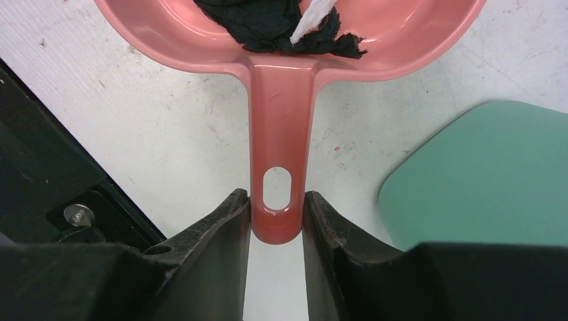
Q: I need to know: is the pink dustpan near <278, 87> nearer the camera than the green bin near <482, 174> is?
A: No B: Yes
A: B
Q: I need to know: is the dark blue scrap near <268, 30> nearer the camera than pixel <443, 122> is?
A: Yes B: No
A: A
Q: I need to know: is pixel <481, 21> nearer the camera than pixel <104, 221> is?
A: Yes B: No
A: A
